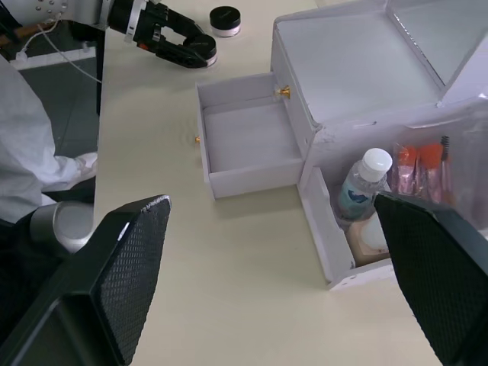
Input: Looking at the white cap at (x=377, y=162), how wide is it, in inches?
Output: 0.9 inches.
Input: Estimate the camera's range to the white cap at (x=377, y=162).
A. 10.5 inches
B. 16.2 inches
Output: A
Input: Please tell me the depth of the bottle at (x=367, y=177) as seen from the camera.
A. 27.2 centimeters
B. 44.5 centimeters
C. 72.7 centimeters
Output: A
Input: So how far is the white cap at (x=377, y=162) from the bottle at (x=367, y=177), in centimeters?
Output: 1.6 centimeters.
